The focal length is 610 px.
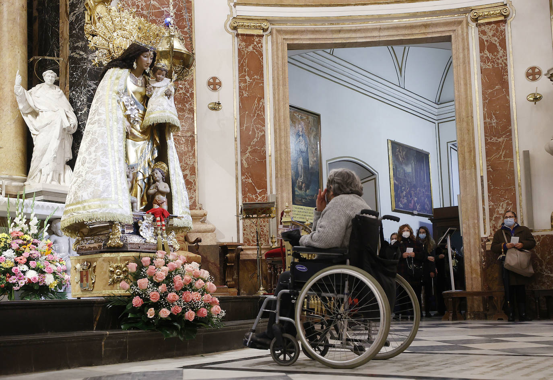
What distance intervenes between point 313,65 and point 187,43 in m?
5.27

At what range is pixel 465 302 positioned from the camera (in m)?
9.23

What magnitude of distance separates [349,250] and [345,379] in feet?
2.68

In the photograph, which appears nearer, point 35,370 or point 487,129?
point 35,370

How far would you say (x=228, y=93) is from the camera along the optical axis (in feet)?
31.8

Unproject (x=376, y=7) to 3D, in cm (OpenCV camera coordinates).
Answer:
(168, -304, 1019)

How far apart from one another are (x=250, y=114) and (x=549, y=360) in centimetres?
706

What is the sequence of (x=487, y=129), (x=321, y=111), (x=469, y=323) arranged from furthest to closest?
(x=321, y=111) → (x=487, y=129) → (x=469, y=323)

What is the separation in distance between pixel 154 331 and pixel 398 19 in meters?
7.65

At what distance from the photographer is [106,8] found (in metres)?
7.58

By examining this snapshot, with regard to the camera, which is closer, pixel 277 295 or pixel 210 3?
pixel 277 295

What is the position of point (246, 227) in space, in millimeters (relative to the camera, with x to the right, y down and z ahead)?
(-456, 580, 9398)

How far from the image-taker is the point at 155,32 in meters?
5.98

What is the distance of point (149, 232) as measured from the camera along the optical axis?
16.5 feet

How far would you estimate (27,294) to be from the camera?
16.1ft

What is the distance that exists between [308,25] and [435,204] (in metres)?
8.99

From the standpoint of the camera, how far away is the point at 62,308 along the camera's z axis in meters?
4.21

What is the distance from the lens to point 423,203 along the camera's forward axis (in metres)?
17.0

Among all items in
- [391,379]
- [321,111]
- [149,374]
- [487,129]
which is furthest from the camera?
[321,111]

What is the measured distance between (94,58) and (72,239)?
2212 millimetres

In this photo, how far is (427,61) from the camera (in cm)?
1738

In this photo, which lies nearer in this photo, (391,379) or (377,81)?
(391,379)

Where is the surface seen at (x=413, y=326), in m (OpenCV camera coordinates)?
(0.80, 0.80, 3.55)
